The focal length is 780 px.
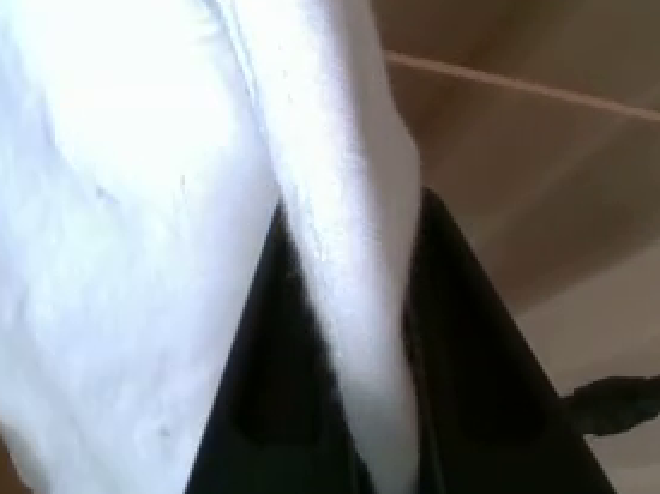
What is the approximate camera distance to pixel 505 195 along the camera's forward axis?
3.146 feet

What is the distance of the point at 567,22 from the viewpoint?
0.713 meters

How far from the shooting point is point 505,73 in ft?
2.686

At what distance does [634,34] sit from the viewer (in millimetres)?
666
